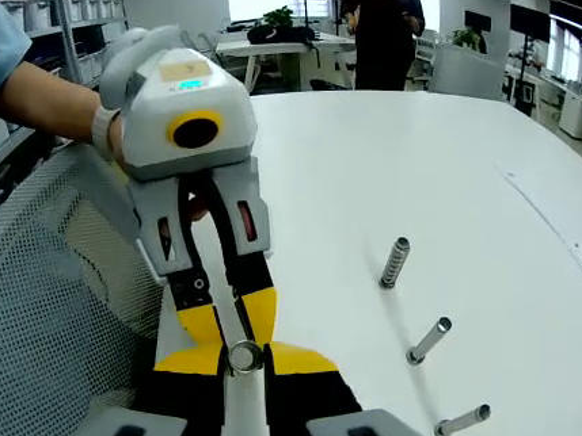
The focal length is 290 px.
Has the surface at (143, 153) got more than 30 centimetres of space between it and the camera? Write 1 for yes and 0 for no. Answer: 0
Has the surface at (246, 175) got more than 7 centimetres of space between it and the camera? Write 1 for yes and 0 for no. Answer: 1
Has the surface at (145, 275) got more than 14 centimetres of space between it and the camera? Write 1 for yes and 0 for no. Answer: 1
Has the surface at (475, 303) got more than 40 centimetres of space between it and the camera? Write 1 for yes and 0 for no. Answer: 0
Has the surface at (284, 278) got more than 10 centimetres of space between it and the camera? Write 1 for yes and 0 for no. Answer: 1
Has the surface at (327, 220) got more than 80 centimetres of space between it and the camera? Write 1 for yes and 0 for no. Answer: 0
